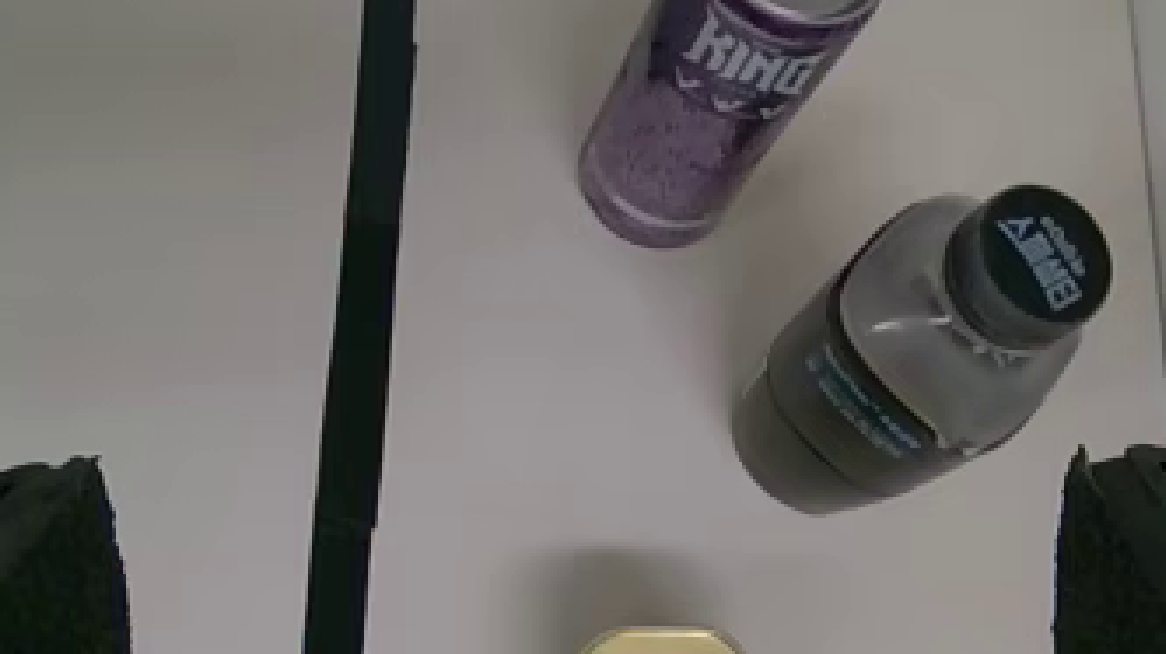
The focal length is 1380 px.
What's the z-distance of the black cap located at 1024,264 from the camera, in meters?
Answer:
~0.344m
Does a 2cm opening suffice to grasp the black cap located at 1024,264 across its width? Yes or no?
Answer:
no
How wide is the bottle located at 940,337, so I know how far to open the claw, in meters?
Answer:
~0.064m
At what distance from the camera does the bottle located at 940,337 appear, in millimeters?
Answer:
~364mm
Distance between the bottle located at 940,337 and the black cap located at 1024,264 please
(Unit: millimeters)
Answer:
~32mm
